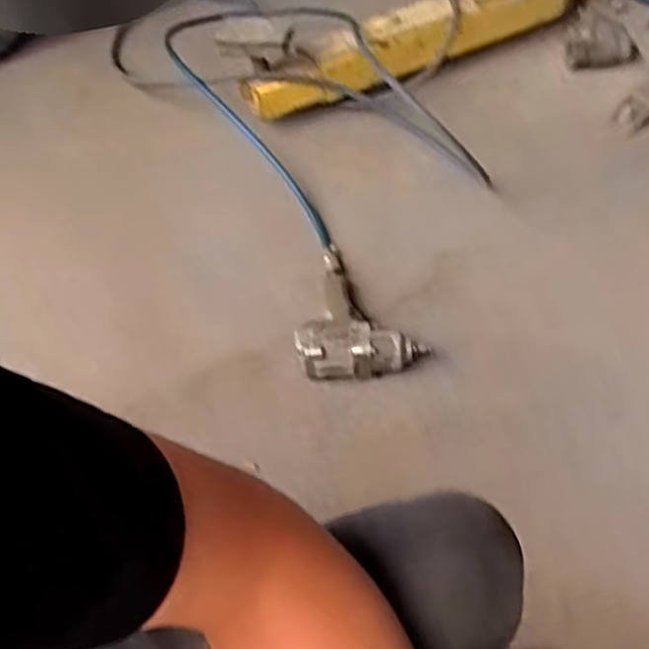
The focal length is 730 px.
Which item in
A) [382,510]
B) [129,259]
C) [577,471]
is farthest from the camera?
[129,259]

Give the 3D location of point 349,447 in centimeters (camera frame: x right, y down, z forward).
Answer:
(3.7, 17.5, 100.8)

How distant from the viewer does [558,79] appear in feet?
4.979

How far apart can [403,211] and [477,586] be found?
3.349ft

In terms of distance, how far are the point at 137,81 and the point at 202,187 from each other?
1.016 feet

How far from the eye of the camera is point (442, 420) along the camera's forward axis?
39.71 inches

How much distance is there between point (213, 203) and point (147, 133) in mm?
211

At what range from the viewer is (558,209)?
1.270 meters

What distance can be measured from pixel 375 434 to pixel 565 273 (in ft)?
1.374

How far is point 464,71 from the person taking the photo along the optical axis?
152.1 cm

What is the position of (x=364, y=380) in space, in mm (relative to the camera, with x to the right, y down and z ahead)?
(61, 84, 1065)

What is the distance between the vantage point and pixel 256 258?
1.371 metres

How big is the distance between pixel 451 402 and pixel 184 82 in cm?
82.2

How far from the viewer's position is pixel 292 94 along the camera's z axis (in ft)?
4.697

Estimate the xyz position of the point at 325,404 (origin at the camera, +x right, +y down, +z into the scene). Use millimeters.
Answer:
(5, 121, 1068)

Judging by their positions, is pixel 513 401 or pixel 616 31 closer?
pixel 513 401

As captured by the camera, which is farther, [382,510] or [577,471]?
[577,471]

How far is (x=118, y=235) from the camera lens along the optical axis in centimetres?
153.7

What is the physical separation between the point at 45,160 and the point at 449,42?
832mm

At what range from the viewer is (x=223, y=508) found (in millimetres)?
326

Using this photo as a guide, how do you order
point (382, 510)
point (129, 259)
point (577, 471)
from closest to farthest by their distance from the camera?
point (382, 510) < point (577, 471) < point (129, 259)

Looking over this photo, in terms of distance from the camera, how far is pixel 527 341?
108.1 centimetres
